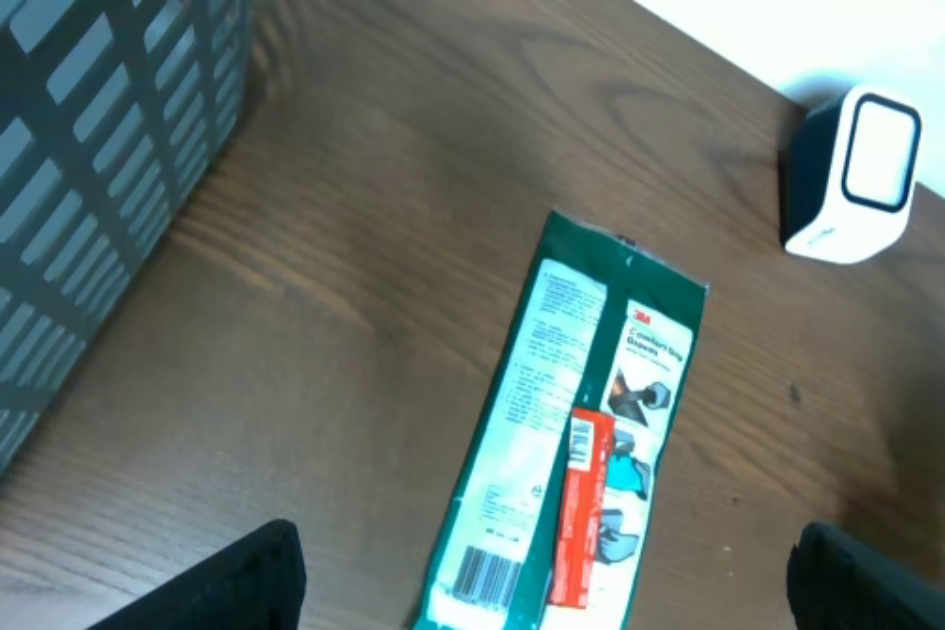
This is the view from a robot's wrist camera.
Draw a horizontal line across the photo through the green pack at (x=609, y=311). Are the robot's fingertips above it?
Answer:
no
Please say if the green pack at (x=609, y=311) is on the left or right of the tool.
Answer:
right
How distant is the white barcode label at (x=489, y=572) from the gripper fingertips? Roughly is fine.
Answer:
294 millimetres
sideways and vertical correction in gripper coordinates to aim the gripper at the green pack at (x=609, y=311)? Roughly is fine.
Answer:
47 millimetres right, 101 millimetres down
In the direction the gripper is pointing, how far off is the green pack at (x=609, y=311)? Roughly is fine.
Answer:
329 millimetres
